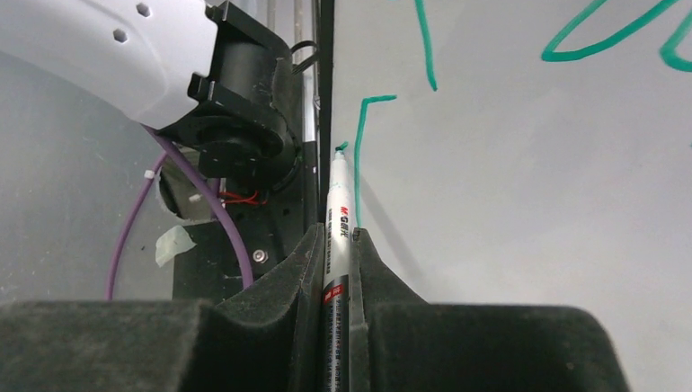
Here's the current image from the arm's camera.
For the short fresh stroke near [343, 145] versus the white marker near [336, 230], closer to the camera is the white marker.
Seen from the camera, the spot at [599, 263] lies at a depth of 160 mm.
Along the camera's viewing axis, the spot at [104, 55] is 177 mm out.
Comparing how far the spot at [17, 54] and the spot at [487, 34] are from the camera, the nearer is the spot at [487, 34].
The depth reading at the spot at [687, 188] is 126 mm.
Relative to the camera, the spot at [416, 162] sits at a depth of 171 mm.
